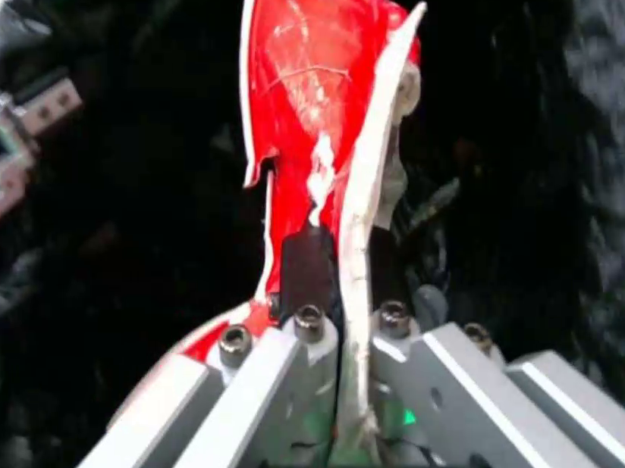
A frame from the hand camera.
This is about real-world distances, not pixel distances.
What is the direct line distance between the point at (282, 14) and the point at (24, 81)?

Approximately 0.152 meters

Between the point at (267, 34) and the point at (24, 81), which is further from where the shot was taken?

The point at (24, 81)

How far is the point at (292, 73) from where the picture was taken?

Approximately 0.131 meters

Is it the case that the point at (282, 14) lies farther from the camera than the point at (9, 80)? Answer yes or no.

No

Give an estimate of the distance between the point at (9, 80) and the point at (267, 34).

Approximately 0.150 meters

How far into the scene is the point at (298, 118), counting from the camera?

Approximately 0.129 meters

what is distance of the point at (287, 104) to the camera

Approximately 0.132 meters

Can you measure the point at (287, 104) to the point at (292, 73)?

Approximately 0.008 meters

